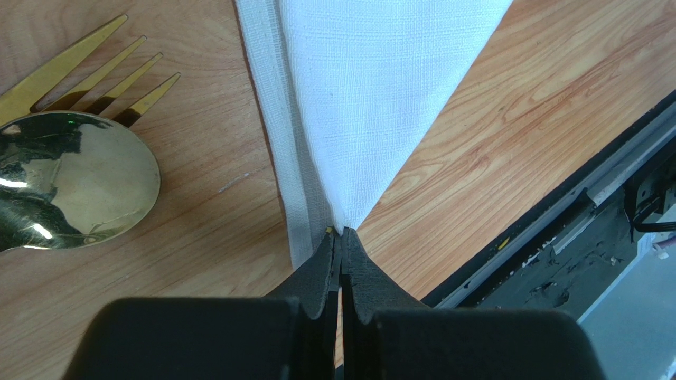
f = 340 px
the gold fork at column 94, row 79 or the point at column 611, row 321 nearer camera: the gold fork at column 94, row 79
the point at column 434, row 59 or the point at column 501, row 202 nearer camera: the point at column 434, row 59
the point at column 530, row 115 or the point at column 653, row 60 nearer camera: the point at column 530, row 115
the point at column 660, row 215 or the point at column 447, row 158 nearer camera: the point at column 447, row 158
